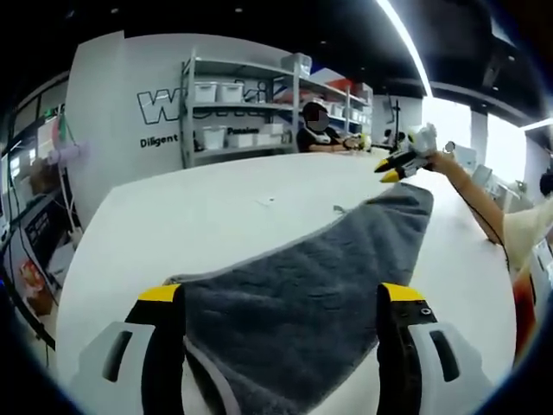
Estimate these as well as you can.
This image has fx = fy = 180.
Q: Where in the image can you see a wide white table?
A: (208, 216)
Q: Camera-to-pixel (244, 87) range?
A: About 95.2 inches.
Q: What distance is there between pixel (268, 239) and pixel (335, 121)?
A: About 166.1 inches.
